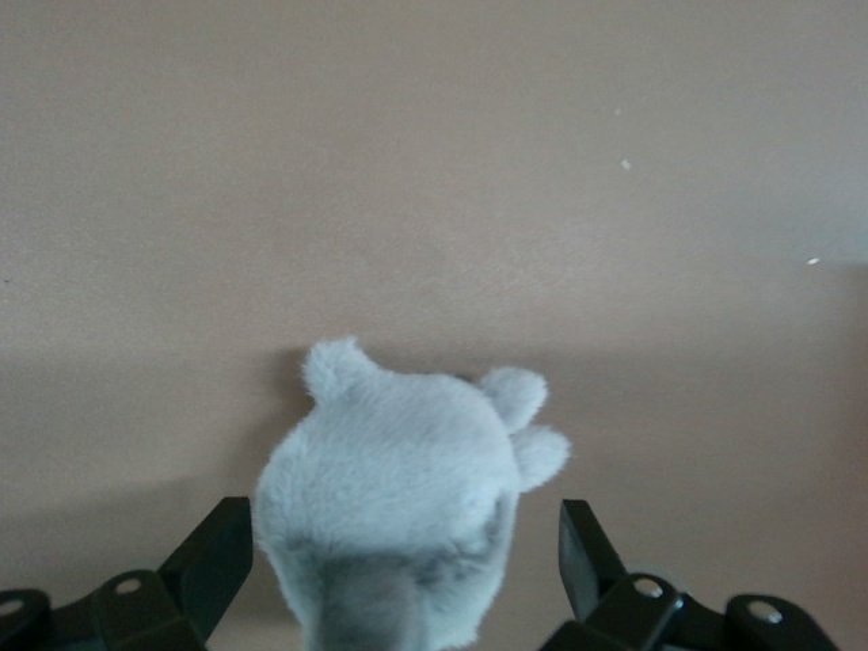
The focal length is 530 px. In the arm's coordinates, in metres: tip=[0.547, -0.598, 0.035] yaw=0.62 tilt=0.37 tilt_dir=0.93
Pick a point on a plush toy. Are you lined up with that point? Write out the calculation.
Plush toy: pixel (387, 495)
Spot straight below the gripper: (405, 530)
Gap right in the picture ≈ -0.012 m
Gap up in the picture ≈ 0.018 m
Picture right, in the arm's axes = (cos(yaw), sin(yaw)) = (cos(0.62), sin(0.62)) = (0.814, 0.581)
Picture up, in the arm's axes = (-sin(yaw), cos(yaw)) = (-0.581, 0.814)
Move = gap right × picture right + gap up × picture up = -0.012 × (0.814, 0.581) + 0.018 × (-0.581, 0.814) = (-0.020, 0.008) m
Target = tip + move = (0.547, -0.598) + (-0.020, 0.008) = (0.527, -0.590) m
Length of the move = √((-0.020)² + 0.008²) = 0.022 m
Lined up (within 0.02 m)? 0.022 ≥ 0.02, so no
